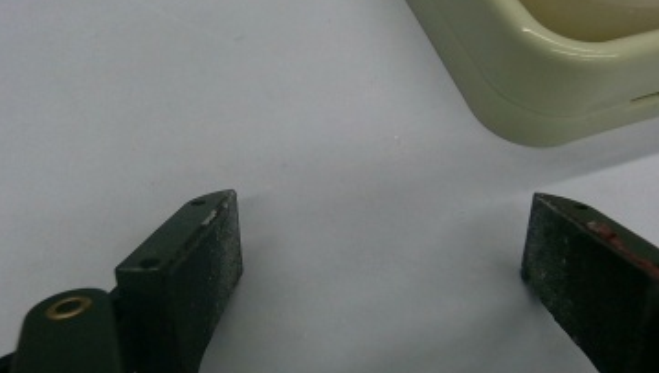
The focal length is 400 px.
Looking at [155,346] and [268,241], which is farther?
[268,241]

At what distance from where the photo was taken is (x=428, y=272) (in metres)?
0.102

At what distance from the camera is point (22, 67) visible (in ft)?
0.461

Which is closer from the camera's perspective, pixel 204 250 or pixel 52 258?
pixel 204 250

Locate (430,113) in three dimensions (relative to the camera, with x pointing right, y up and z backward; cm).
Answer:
(3.2, 2.3, -12.7)

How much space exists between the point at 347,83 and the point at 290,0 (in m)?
0.047

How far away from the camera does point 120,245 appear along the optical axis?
10.9 centimetres

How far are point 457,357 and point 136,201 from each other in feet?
0.313

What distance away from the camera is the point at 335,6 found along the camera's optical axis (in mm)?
152

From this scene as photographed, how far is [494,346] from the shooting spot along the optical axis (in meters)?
0.093

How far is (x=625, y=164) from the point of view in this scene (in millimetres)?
116

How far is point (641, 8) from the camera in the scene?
97mm

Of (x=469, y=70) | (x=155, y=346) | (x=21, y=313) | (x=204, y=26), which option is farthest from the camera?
(x=204, y=26)

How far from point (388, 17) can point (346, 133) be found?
2.17 inches

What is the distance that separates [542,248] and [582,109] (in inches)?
1.94

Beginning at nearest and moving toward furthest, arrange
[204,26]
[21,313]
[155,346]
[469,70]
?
1. [155,346]
2. [21,313]
3. [469,70]
4. [204,26]

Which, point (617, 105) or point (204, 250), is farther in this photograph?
point (617, 105)

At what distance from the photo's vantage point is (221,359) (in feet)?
0.308

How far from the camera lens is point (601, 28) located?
103 mm

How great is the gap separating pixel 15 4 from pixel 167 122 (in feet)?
0.288

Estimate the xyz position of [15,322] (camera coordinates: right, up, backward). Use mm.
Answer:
(-77, -34, -100)

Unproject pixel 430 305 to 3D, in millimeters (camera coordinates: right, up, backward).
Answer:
(25, -30, -98)

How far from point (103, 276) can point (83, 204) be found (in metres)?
0.024
